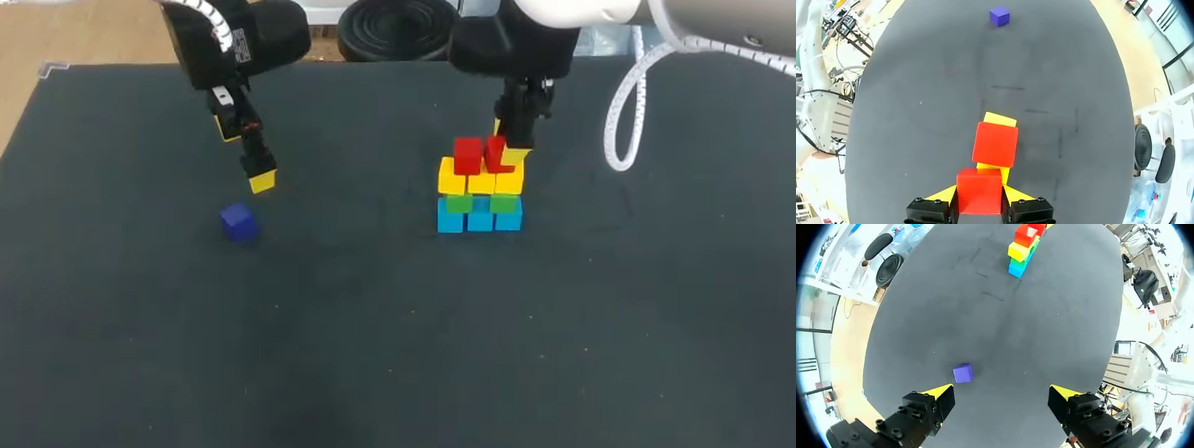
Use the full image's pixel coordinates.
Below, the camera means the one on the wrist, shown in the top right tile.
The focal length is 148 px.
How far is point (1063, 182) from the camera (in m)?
0.205
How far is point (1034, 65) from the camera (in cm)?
23.4
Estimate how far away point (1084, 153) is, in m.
0.207
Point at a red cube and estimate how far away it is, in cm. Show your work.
Position in the image: (980, 188)
Opposite edges: (957, 191), (1002, 191)
Apparent size = 1002 − 957 = 45 px
Actual size ≈ 3.2 cm
Depth = focal length × actual size ÷ apparent size = 148 × 3.2 ÷ 45 = 10.5 cm
